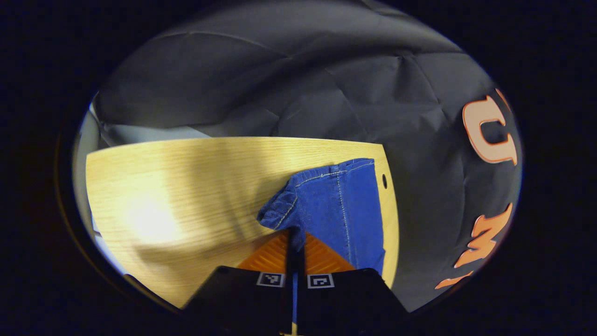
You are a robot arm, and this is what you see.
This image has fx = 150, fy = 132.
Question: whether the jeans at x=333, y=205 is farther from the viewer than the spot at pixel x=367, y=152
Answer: No.

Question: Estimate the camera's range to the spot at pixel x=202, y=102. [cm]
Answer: 51.0 cm.

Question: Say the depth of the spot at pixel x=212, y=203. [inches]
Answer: 4.4 in.

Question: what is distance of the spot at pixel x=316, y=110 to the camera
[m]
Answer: 0.644 m.

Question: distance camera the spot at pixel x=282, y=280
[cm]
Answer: 6.1 cm.

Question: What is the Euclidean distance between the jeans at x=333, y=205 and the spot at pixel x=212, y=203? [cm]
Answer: 17.1 cm.

